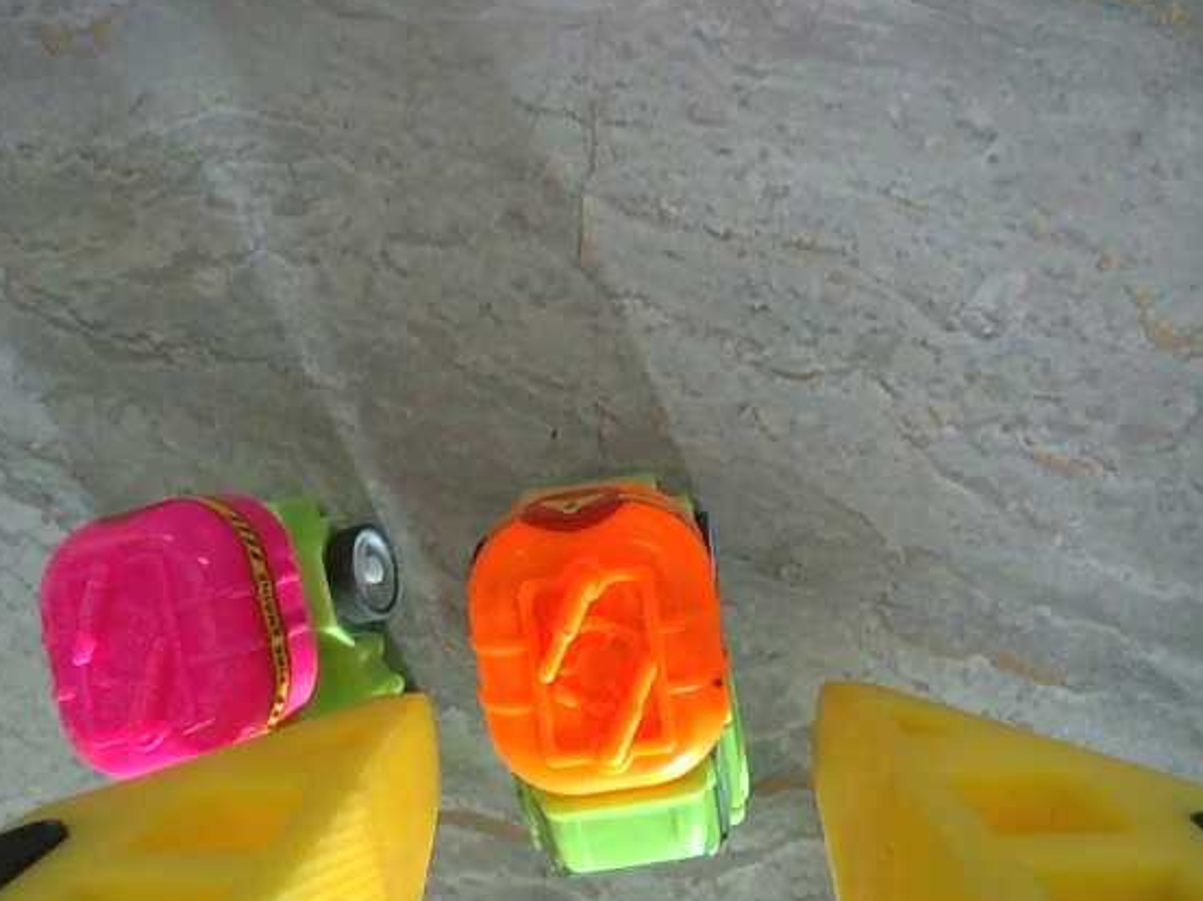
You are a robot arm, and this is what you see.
If a robot misplaced the pink-topped car at [207, 623] onto the orange-topped car at [608, 701]'s location, which direction in the image fixes it, left or right? Answer: Left.
If a flashlight at the orange-topped car at [608, 701] were aimed straight at the pink-topped car at [207, 623], which way across the photo would its beam point, right or left? Answer: Left.
